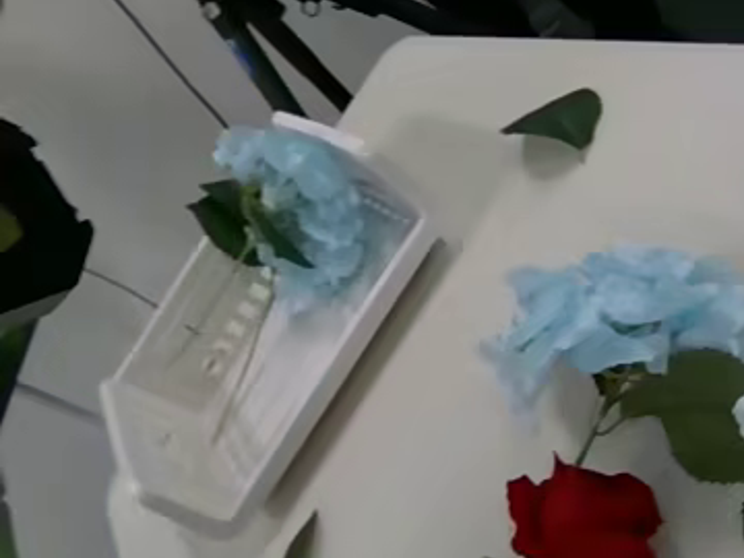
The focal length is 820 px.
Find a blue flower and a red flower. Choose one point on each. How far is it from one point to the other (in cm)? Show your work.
Blue flower: pixel (631, 302), depth ≈ 41.6 cm
Red flower: pixel (590, 536), depth ≈ 41.0 cm
Offset in the image plane ≈ 12.0 cm
Depth offset = 41.6 - 41.0 = 0.6 cm
Total distance = √(offset in the image plane² + depth offset²) = √(12.0² + 0.6²) = 12.0 cm
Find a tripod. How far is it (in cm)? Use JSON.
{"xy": [238, 3], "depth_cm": 115.9}
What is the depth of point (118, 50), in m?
2.153
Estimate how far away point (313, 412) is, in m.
0.718
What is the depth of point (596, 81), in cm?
70.0
